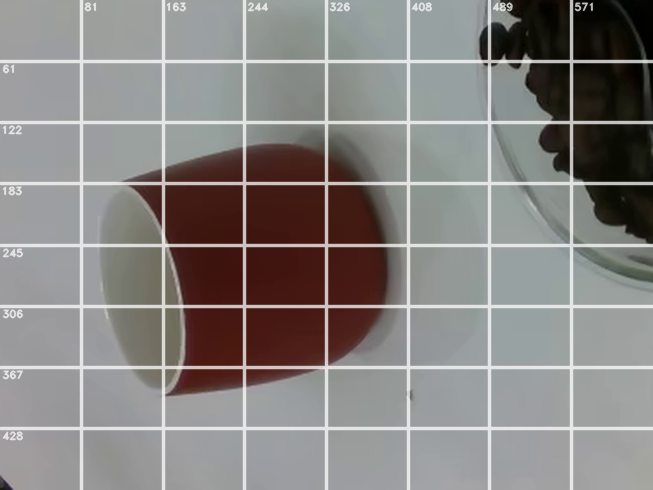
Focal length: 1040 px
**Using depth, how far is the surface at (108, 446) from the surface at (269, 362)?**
Around 383 millimeters.

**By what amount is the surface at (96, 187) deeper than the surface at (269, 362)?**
Around 272 millimeters.

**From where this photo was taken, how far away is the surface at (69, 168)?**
Around 696 millimeters.

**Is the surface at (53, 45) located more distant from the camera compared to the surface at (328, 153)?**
Yes.

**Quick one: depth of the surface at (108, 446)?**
Around 735 millimeters.

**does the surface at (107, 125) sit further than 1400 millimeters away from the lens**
No.

